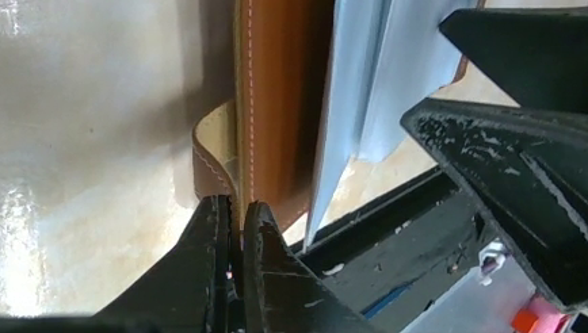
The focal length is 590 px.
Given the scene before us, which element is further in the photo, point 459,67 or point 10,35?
point 459,67

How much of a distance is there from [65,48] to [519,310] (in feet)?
2.81

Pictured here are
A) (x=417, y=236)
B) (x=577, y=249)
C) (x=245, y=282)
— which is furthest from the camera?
(x=417, y=236)

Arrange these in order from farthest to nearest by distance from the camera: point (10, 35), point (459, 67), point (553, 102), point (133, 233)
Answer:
point (459, 67) → point (553, 102) → point (133, 233) → point (10, 35)

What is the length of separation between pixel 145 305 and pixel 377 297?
0.999ft

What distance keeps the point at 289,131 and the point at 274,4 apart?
0.05 meters

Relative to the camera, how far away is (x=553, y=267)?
0.653ft

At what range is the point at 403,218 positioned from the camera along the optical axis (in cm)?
34.8

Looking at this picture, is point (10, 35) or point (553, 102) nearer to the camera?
point (10, 35)

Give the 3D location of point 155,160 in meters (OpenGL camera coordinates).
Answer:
(-0.040, 0.002, -0.166)

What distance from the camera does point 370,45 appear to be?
197mm

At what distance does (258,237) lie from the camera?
11.3 centimetres

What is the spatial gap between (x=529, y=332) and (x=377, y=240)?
0.981ft

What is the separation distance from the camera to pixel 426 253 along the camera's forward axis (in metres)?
0.40

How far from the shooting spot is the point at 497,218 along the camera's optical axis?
0.20 meters

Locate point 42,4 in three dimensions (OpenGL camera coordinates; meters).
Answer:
(-0.053, 0.034, -0.116)

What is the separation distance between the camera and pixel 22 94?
12.3 centimetres

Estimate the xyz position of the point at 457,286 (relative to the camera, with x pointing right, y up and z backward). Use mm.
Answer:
(135, -100, -510)

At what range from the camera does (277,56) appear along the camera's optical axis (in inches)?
6.51

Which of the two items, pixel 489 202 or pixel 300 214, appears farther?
pixel 300 214

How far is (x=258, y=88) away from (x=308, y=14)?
27 mm

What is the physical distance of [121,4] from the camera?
0.13 metres

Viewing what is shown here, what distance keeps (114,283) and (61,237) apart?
32 millimetres
